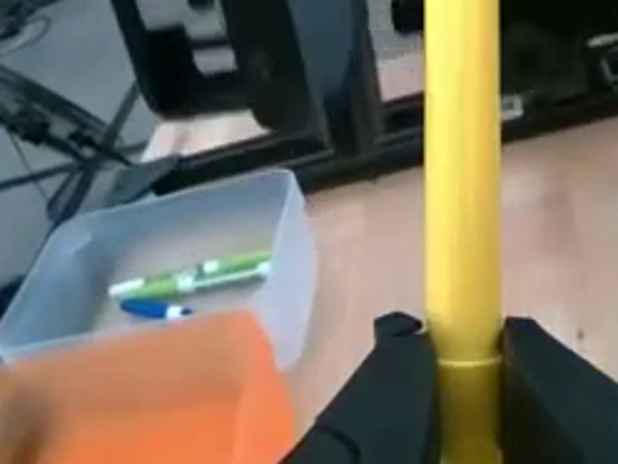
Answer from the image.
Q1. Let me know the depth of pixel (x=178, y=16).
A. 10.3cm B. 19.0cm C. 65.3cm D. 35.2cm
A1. B

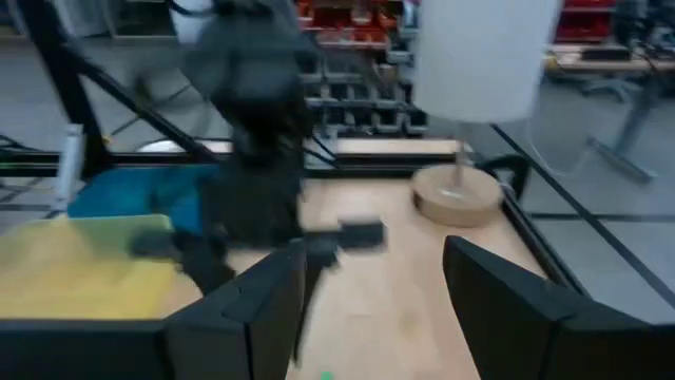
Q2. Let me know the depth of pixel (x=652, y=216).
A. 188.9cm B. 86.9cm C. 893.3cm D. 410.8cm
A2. A

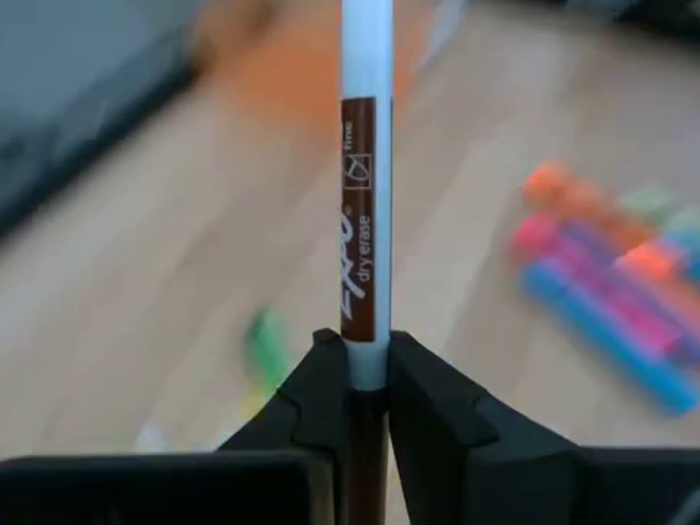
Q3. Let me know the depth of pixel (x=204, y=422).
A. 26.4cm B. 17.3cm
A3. A

